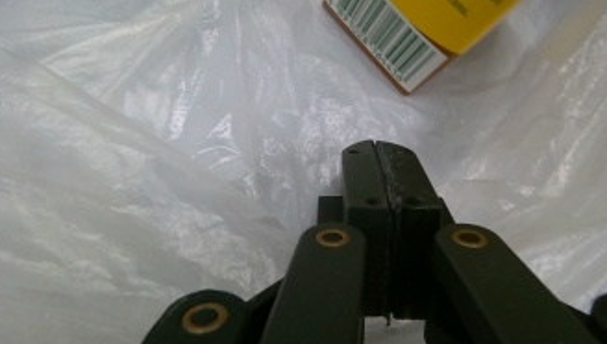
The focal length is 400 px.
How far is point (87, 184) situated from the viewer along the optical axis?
0.314 ft

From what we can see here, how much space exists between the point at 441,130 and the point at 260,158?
6.0 centimetres

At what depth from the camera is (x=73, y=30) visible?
105 millimetres

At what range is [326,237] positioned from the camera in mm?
78

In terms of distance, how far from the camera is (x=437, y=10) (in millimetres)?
98

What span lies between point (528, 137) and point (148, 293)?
0.125 meters

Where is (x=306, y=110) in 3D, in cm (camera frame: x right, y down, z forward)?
(0.1, -1.8, 11.6)

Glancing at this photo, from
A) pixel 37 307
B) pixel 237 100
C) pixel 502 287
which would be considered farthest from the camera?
pixel 237 100

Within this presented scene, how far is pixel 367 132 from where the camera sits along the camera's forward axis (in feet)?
0.340

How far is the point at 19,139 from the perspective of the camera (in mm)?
95

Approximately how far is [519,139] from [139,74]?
119 mm

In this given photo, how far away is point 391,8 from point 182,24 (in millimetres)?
58

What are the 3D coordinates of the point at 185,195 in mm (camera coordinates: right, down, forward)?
(-28, 6, 100)

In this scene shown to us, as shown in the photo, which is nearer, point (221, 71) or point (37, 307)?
point (37, 307)

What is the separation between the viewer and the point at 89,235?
0.303 ft

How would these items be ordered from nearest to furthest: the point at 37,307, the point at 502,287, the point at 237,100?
the point at 502,287 → the point at 37,307 → the point at 237,100

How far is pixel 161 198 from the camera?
9.9cm

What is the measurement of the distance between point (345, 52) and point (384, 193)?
0.188ft

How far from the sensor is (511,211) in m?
0.123

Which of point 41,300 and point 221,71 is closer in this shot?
point 41,300

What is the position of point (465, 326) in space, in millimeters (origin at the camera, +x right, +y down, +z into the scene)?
(27, 26, 64)
